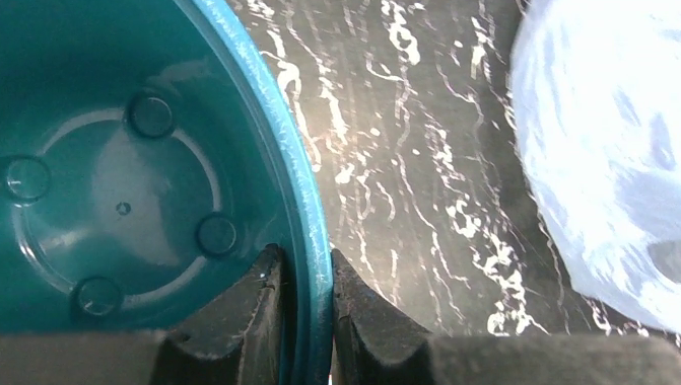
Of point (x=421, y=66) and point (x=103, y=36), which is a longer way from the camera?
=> point (x=421, y=66)
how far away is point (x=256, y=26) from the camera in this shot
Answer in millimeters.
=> 402 millimeters
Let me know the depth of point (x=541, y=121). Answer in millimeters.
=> 453 millimeters
